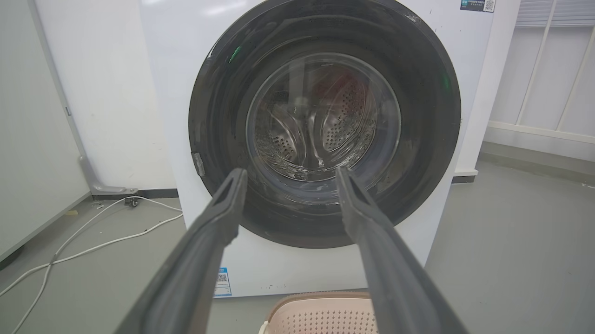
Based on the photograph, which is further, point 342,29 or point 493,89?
point 493,89

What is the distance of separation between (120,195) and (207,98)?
1.057 m

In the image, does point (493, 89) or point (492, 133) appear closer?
point (493, 89)

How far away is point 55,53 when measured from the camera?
33.07 inches

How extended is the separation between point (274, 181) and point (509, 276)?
81.7 cm

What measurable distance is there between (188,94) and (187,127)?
0.199 ft

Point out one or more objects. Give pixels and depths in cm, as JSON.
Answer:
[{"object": "door", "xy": [428, 120], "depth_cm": 41.8}]

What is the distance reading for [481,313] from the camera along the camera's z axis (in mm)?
590

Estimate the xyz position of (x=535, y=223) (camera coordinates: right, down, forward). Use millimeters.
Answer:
(1002, 271, 907)

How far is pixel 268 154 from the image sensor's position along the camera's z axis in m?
0.506

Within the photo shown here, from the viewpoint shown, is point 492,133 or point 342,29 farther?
point 492,133

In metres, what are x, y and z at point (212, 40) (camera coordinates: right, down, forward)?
(-0.141, -0.199, 0.377)

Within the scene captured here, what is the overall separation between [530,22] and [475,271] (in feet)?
5.225

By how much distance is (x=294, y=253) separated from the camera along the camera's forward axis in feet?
1.861

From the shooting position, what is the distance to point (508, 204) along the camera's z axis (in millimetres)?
1041

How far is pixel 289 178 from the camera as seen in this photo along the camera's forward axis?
1.766ft

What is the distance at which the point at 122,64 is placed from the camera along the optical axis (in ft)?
2.877

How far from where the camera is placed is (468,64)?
41.6 cm
